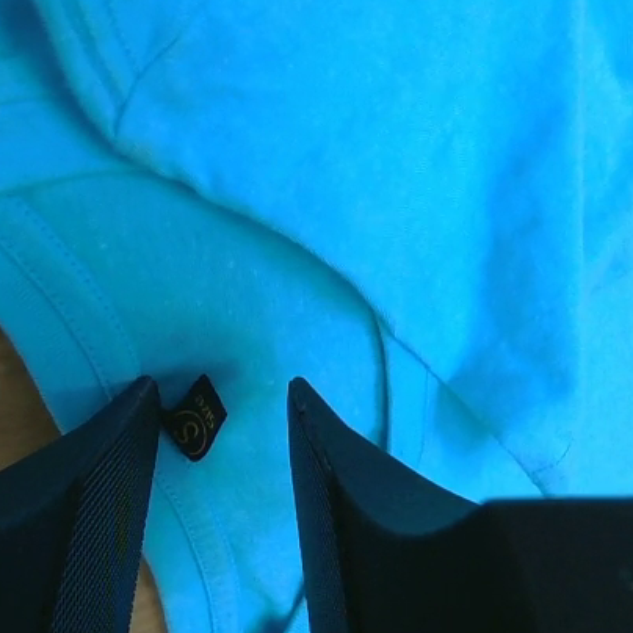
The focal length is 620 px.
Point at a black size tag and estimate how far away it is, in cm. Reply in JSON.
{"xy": [193, 423], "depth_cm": 15.1}
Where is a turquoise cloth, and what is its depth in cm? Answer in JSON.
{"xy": [419, 171], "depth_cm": 17.0}
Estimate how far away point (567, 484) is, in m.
0.23
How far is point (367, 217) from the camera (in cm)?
16.5
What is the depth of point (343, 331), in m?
0.17
